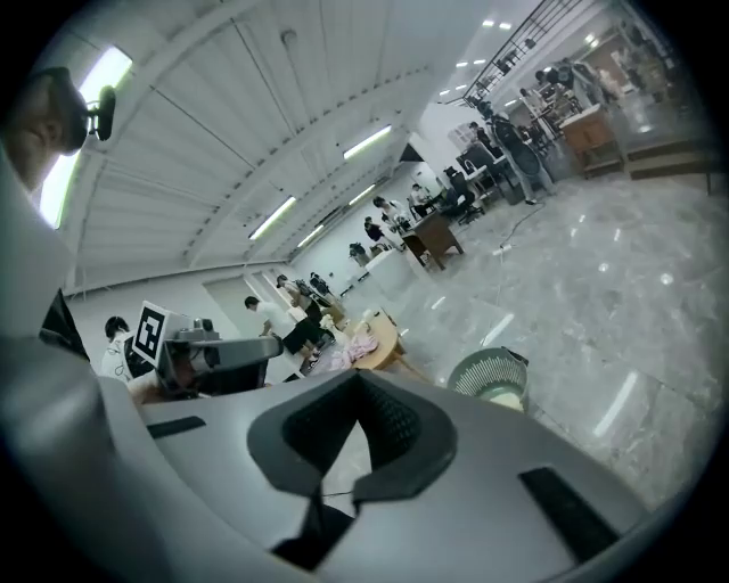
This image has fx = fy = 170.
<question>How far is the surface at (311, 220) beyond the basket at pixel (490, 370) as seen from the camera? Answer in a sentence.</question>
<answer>The surface at (311, 220) is farther by 4.01 meters.</answer>
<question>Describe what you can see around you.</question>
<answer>I'm looking out over dark gripper jaws into a large white indoor workspace with a shiny, marble-look floor. Several people are standing or working among tables and equipment, and a small wooden table with pink fabric on it is near a green basket. Long strip lights run along the ceiling, and the view is tilted and curved by the wide lens.</answer>
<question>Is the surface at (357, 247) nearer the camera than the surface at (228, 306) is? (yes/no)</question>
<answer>No</answer>
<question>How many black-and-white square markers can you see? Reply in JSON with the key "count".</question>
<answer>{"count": 1}</answer>
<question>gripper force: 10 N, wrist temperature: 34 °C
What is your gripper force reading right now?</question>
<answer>My gripper force reads 10 N.</answer>
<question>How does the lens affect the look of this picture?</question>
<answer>Strong fisheye distortion with dark corners.</answer>
